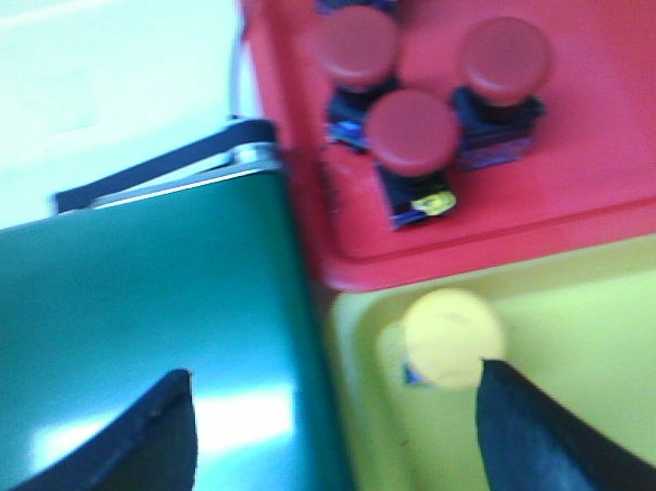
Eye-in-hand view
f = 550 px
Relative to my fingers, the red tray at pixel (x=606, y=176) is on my right.
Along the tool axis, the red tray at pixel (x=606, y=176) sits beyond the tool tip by 0.19 meters.
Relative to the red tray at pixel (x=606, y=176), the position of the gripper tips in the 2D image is lower.
